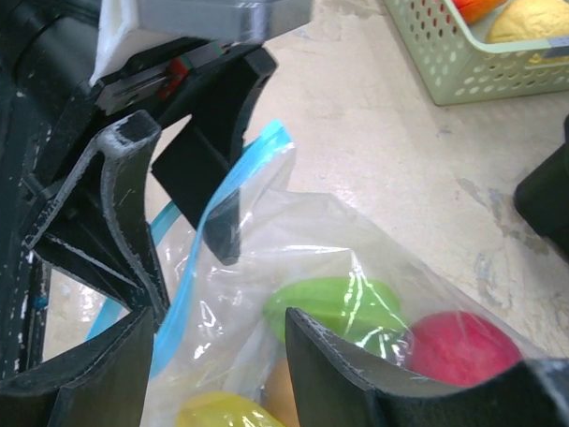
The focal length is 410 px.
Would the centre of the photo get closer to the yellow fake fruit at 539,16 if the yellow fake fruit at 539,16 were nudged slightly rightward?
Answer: No
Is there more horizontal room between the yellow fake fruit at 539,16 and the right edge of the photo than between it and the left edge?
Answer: No
